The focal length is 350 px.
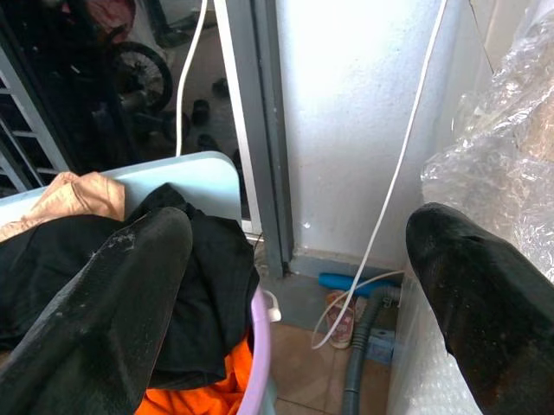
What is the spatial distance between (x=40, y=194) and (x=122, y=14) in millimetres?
687

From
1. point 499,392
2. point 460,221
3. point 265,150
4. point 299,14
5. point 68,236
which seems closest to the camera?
point 499,392

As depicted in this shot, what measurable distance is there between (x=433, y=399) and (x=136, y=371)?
314 mm

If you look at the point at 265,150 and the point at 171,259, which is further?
the point at 265,150

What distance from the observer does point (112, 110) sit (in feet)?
3.464

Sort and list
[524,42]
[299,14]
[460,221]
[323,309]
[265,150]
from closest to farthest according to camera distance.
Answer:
[460,221]
[524,42]
[299,14]
[265,150]
[323,309]

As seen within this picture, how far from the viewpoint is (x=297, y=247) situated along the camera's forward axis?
109.1 centimetres

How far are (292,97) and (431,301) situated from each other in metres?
0.769

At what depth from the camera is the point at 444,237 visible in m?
0.082

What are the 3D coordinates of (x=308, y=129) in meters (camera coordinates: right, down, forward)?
(0.066, -0.192, 0.840)

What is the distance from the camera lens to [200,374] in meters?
0.298

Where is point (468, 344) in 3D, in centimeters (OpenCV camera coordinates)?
(3.9, 2.8, 7.3)

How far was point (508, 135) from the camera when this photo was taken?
0.556ft

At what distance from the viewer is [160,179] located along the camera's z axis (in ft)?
1.438

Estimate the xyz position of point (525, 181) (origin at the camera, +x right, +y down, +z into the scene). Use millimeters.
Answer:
(121, -14, 172)

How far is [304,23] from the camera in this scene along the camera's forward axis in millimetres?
697

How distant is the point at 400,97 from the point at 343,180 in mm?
247

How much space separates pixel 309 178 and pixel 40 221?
651 millimetres

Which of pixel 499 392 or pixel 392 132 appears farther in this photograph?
pixel 392 132

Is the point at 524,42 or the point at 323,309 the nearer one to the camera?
the point at 524,42

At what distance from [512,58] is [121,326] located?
0.212 m

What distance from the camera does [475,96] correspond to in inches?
7.68

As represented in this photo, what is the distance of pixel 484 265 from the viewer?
0.223 ft
